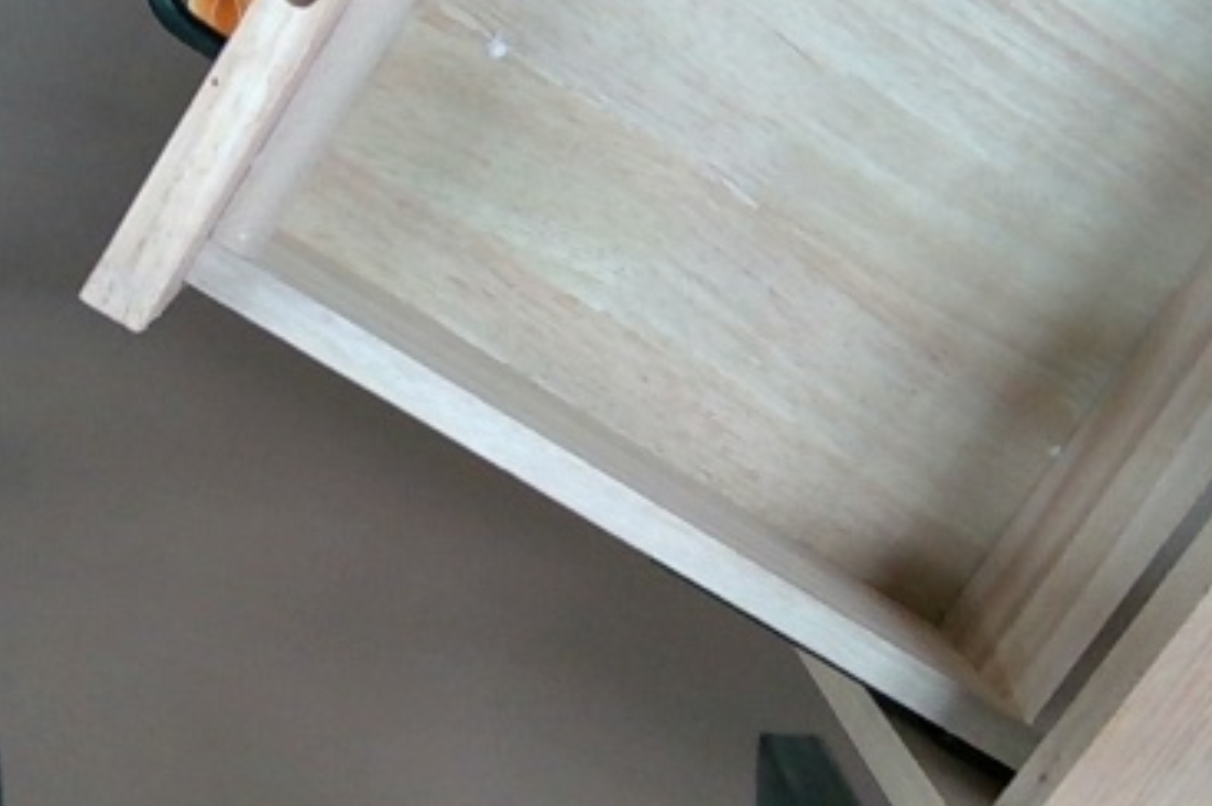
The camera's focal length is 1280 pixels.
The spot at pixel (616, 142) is 7.9 inches above the table.
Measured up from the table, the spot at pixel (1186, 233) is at 7.8 inches.
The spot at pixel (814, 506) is 7.9 inches above the table.
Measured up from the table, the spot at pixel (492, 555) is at 0.0 inches.
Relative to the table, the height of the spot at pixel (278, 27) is 11.8 inches.
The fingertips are 17.6 inches off the table.
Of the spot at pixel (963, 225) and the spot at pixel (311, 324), the spot at pixel (963, 225) is lower.
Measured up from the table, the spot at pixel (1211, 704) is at 12.6 inches.
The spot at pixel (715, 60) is 7.9 inches above the table.
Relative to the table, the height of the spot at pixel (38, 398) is 0.0 inches.
